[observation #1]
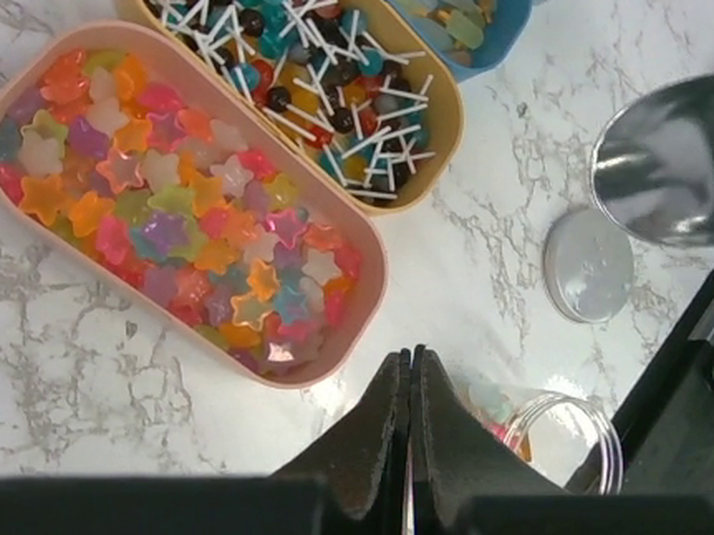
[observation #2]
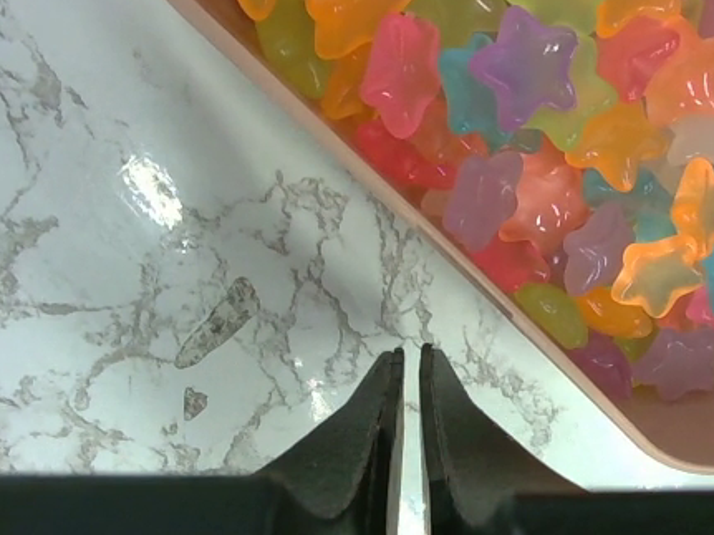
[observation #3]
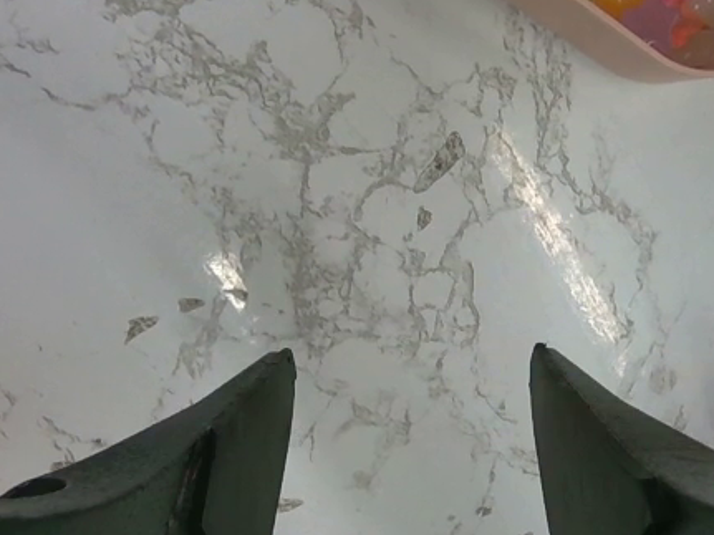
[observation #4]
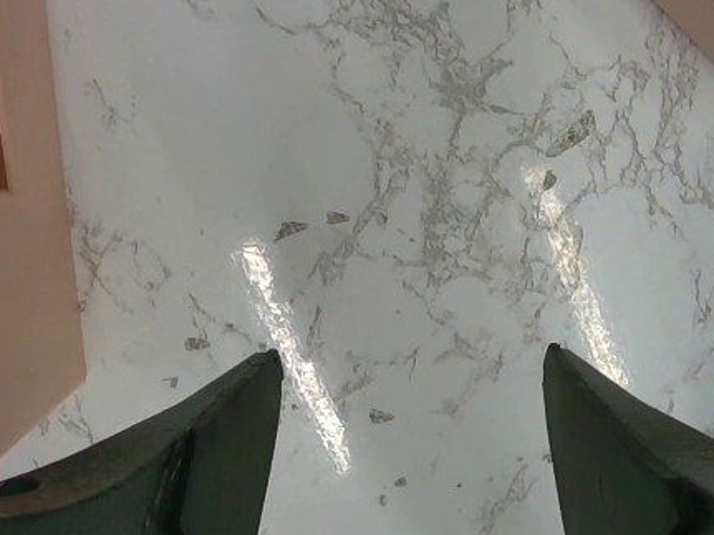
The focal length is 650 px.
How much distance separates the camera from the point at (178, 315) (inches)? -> 11.0 inches
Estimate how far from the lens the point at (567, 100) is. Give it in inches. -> 10.6 inches
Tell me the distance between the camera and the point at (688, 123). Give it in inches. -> 10.7 inches
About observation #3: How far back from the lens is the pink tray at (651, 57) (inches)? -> 7.8 inches
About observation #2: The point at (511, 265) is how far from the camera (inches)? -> 5.4 inches
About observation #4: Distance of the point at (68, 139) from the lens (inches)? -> 10.5 inches
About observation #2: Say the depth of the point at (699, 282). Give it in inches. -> 5.5 inches
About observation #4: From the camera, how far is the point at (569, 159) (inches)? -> 10.8 inches
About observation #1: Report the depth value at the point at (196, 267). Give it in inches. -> 12.7 inches
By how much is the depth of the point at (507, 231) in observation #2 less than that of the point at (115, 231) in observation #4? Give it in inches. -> 5.4 inches
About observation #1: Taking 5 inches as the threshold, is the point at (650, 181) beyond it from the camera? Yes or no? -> Yes
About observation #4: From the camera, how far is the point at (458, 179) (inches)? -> 10.8 inches
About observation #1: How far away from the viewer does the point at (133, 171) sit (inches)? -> 12.3 inches
